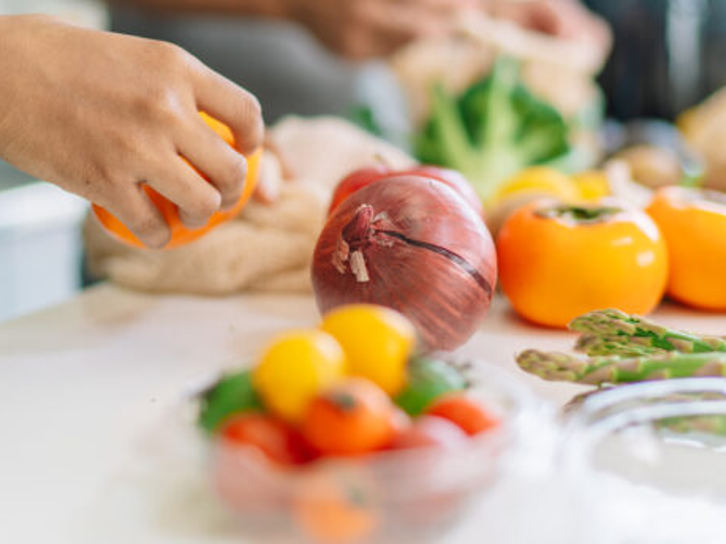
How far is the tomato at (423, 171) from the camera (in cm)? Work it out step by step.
Edges: (331, 196), (477, 195)
Physical size ≈ 7.7 cm
Apparent size = √((477 − 331)² + (196 − 195)²) = 146 px
Focal length ≈ 1070 px
Depth = focal length × physical size / apparent size = 1070 × 7.7 / 146 = 56.4 cm
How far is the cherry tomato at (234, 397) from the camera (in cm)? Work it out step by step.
Edges: (198, 422), (258, 394)
Physical size ≈ 2.1 cm
Apparent size = √((258 − 198)² + (422 − 394)²) = 66 px
Depth = focal length × physical size / apparent size = 1070 × 2.1 / 66 = 34.0 cm
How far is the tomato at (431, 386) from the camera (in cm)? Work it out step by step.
Edges: (395, 402), (458, 367)
Physical size ≈ 2.2 cm
Apparent size = √((458 − 395)² + (402 − 367)²) = 72 px
Depth = focal length × physical size / apparent size = 1070 × 2.2 / 72 = 32.7 cm
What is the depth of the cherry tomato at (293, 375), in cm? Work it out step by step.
Edges: (263, 404), (333, 337)
Physical size ≈ 3.0 cm
Apparent size = √((333 − 263)² + (404 − 337)²) = 97 px
Depth = focal length × physical size / apparent size = 1070 × 3.0 / 97 = 33.1 cm
